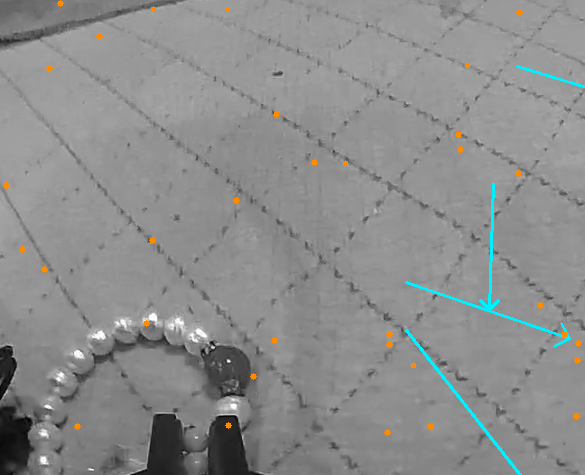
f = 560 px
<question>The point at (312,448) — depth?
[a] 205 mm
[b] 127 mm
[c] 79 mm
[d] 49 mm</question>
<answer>[b]</answer>
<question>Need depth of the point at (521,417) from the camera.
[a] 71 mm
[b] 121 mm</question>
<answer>[b]</answer>
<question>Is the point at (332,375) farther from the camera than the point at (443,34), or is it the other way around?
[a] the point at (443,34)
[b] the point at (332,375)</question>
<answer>[a]</answer>
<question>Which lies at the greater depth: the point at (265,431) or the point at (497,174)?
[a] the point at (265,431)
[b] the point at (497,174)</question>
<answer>[b]</answer>
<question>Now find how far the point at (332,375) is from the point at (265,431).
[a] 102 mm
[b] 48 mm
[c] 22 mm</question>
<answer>[c]</answer>
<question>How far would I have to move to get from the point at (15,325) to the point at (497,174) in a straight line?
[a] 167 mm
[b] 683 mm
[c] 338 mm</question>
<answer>[a]</answer>
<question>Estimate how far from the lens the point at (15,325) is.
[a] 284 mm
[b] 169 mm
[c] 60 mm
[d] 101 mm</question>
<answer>[b]</answer>
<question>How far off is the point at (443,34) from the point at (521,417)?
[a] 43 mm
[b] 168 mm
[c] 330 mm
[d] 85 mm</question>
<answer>[b]</answer>
